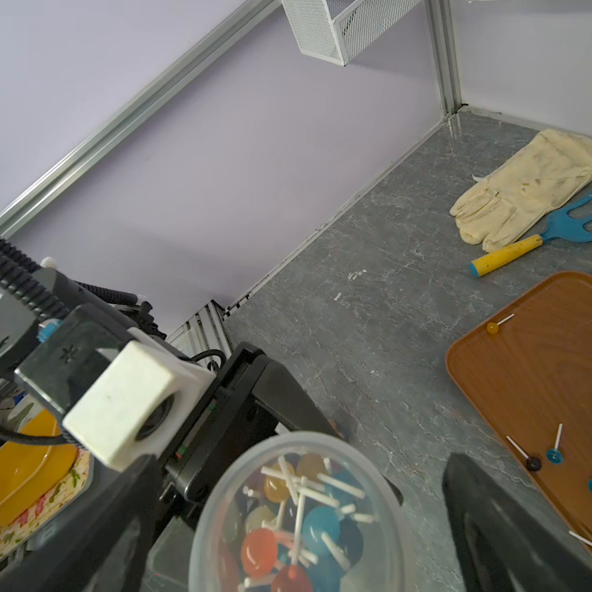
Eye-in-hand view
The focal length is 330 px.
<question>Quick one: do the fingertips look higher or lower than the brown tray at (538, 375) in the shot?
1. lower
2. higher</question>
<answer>1</answer>
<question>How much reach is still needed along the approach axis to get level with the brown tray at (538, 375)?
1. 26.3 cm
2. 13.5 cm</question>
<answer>1</answer>
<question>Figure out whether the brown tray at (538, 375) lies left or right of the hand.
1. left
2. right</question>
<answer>2</answer>
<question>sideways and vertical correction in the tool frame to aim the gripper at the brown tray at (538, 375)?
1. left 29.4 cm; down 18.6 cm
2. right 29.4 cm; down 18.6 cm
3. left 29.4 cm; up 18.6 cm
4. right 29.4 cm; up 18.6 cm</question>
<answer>2</answer>
